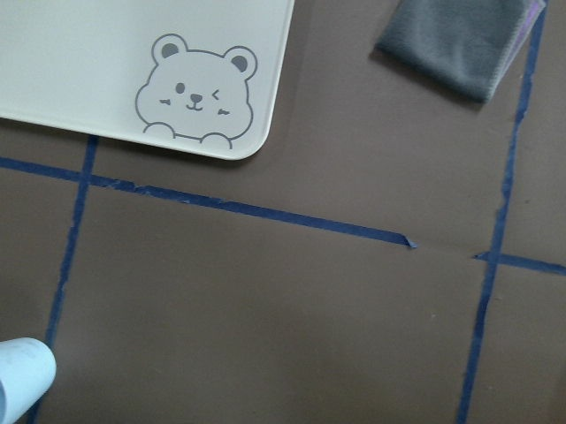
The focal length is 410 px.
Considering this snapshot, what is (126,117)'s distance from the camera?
0.388m

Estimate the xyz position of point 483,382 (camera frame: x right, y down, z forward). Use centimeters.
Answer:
(18.7, 16.1, 38.2)

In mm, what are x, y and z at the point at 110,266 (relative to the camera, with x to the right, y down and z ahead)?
(-163, 53, 386)

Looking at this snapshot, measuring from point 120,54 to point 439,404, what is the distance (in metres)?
0.448

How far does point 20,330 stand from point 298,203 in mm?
288

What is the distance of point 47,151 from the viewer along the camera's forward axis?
1.276ft

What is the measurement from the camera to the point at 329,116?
39.0cm

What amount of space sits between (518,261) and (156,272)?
0.342 meters

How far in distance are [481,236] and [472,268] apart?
32mm

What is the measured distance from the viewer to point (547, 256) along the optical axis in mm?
386

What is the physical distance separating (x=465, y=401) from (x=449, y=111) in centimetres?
27.4

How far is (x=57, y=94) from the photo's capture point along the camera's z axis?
38.9 centimetres

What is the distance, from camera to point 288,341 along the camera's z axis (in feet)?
1.261

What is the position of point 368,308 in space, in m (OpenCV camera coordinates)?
(0.079, 0.092, 0.385)

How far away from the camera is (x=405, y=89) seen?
39.1 centimetres

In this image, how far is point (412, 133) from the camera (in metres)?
0.390

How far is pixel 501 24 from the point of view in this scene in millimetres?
381

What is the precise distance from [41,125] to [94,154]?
58mm
